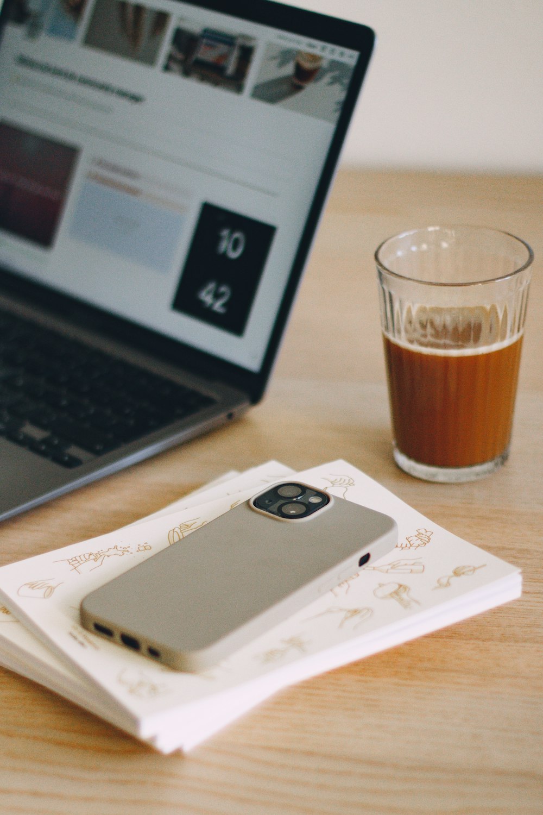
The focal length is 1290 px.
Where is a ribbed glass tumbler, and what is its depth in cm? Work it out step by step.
Location: (453, 345)
Edge pixels: (448, 480), (456, 226)
Apparent span = √((456 - 448)² + (480 - 226)²) = 254 px
Physical span ≈ 12.4 cm
Depth = focal length · physical span / apparent span = 1290 · 12.4 / 254 = 63.0 cm
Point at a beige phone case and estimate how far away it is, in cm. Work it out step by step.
Location: (234, 582)
Edge pixels: (93, 631), (393, 521)
Apparent span = √((393 - 93)² + (631 - 521)²) = 320 px
Physical span ≈ 12.9 cm
Depth = focal length · physical span / apparent span = 1290 · 12.9 / 320 = 52.0 cm
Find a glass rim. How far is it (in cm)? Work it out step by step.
Location: (452, 228)
Edge pixels: (373, 257), (533, 256)
Apparent span = √((533 - 373)² + (257 - 256)²) = 160 px
Physical span ≈ 7.8 cm
Depth = focal length · physical span / apparent span = 1290 · 7.8 / 160 = 62.9 cm
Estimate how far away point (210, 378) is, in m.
0.733
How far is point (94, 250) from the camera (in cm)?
80.8
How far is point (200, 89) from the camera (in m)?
0.749
